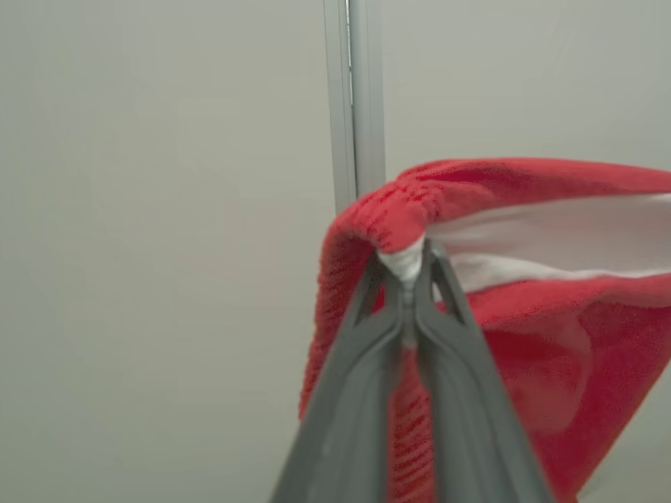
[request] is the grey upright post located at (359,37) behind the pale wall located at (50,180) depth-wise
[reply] Yes
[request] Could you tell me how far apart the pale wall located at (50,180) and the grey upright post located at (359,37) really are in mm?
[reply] 362 millimetres
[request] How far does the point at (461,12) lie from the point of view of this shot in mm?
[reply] 610 millimetres
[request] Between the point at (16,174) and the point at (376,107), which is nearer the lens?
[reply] The point at (16,174)
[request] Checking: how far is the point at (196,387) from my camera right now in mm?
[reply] 550 millimetres
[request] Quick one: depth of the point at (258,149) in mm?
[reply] 541 millimetres
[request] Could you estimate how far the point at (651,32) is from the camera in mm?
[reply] 733 millimetres
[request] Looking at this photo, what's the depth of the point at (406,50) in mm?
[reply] 591 millimetres
